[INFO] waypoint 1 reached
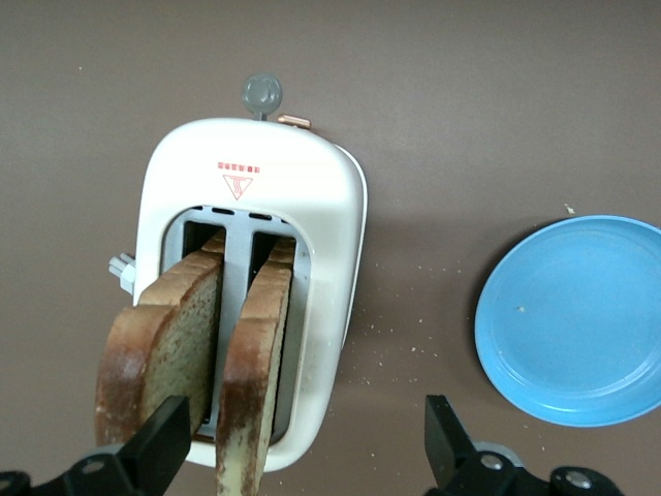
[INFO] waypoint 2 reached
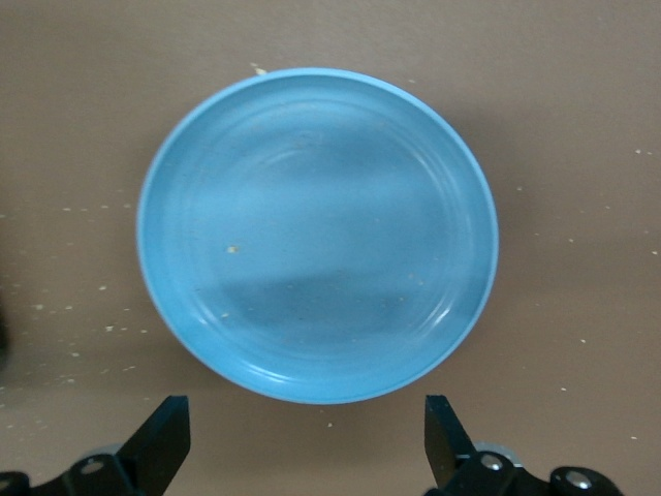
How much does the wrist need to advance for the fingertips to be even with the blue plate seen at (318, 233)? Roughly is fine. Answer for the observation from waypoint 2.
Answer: approx. 80 millimetres
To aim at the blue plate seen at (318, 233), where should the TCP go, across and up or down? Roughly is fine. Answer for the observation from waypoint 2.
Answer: 1 millimetre to the right and 67 millimetres up
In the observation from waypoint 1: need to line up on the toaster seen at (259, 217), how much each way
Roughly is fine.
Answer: 32 millimetres to the left and 76 millimetres up
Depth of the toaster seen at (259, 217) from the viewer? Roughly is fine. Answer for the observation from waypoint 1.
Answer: approx. 229 millimetres
